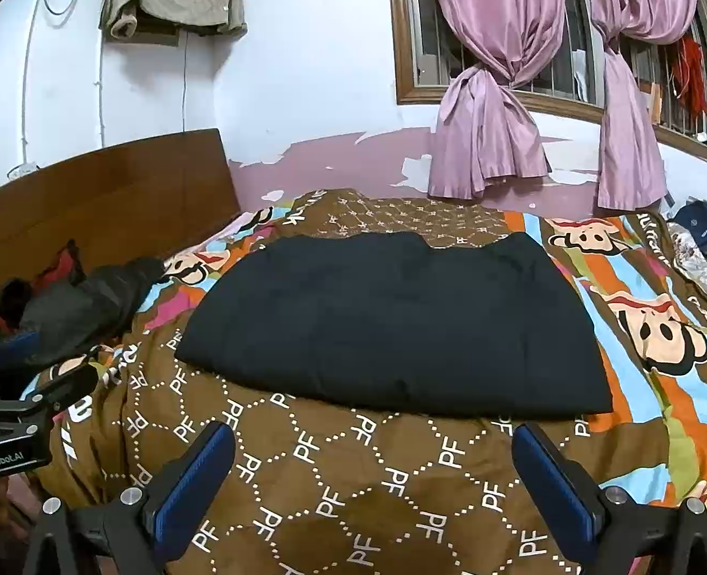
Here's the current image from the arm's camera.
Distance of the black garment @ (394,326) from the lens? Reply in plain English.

It's roughly 14.0in from the lens.

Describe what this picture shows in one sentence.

A dark piece of folded fabric lies on a bed with a colourful patterned cover, with robot grippers in the foreground and a window behind.

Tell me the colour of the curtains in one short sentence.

The curtains are pinkish purple.

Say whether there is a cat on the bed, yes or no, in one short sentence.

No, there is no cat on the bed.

